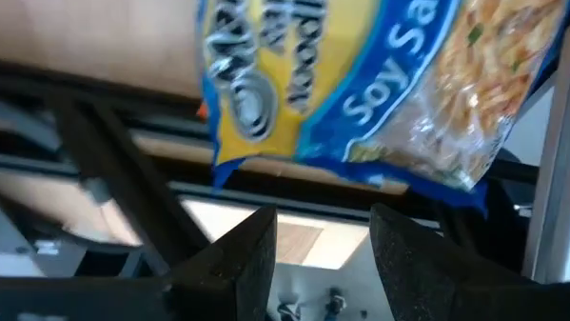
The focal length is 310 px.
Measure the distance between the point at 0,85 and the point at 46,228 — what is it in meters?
0.205

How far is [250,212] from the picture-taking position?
0.881 feet

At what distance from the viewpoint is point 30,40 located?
160 millimetres

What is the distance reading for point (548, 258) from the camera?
0.118 metres

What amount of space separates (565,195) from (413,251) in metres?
0.091

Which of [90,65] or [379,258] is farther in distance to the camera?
[90,65]

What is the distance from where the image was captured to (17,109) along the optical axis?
17.5 centimetres

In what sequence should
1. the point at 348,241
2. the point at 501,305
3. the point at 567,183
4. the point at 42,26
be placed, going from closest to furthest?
the point at 501,305, the point at 567,183, the point at 42,26, the point at 348,241

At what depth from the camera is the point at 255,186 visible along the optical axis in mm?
247

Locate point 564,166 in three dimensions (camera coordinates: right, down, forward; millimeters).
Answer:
(112, 2, 118)

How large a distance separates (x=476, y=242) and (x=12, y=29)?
24.4cm

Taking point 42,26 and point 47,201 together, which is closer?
point 42,26

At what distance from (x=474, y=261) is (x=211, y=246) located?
0.190ft

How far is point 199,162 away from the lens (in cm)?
23.2

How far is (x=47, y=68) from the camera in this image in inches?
6.75

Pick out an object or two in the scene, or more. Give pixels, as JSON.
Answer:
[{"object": "blue-yellow packet", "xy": [368, 72]}]

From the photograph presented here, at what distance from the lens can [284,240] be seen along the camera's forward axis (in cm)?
31.0

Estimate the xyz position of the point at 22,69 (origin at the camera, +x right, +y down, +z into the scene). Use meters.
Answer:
(-0.143, -0.050, 0.171)
